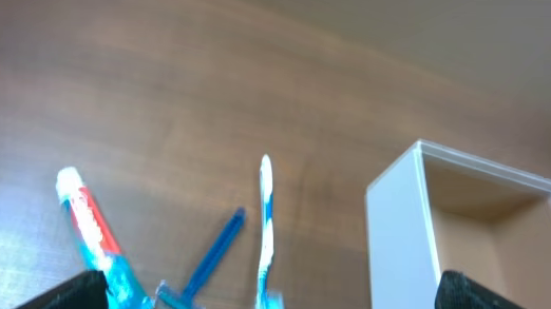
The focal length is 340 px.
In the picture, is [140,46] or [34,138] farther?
[140,46]

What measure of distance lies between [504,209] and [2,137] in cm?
55.5

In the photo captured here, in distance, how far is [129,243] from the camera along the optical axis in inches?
11.90

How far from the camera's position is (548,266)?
361 millimetres

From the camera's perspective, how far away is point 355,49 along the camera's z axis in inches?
23.12

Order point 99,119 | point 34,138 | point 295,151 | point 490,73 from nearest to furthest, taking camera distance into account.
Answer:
1. point 34,138
2. point 99,119
3. point 295,151
4. point 490,73

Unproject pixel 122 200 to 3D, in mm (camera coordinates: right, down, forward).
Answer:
(-145, 44, 322)

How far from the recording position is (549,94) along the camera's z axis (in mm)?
633

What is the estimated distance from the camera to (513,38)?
55.6 cm

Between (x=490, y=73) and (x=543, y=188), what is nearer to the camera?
(x=543, y=188)

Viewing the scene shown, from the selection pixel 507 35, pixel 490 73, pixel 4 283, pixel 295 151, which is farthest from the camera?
pixel 490 73

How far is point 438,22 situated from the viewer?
0.555 meters

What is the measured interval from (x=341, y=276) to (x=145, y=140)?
0.250 m

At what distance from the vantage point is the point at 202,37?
0.487 meters

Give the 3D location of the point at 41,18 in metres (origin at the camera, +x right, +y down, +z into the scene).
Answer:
(-0.286, -0.166, 0.419)

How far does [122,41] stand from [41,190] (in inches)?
8.70

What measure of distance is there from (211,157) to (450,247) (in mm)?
302

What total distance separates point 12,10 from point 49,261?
0.323 meters

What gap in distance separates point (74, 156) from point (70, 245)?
9.1 centimetres

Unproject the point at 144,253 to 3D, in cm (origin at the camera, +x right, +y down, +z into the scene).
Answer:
(-11.7, 8.9, 30.1)

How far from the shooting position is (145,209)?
0.323 meters

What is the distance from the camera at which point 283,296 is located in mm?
316

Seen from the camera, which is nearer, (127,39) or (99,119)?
(99,119)
